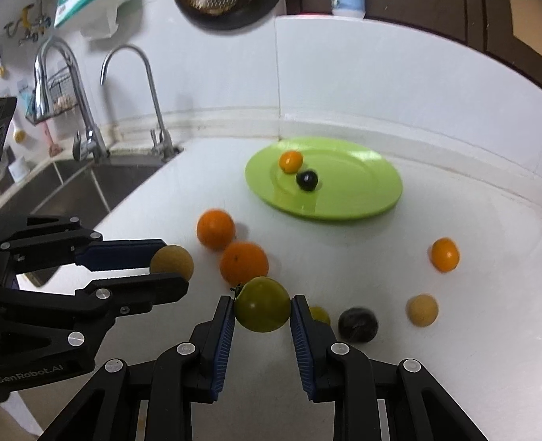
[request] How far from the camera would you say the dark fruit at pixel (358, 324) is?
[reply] 6.0 inches
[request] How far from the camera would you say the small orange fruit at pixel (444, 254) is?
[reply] 7.7 inches
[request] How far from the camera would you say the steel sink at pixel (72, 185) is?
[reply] 19.5 inches
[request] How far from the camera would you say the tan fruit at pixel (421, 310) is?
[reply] 6.2 inches
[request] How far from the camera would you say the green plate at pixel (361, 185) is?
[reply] 12.4 inches
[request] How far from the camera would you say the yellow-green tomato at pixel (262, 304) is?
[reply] 4.3 inches
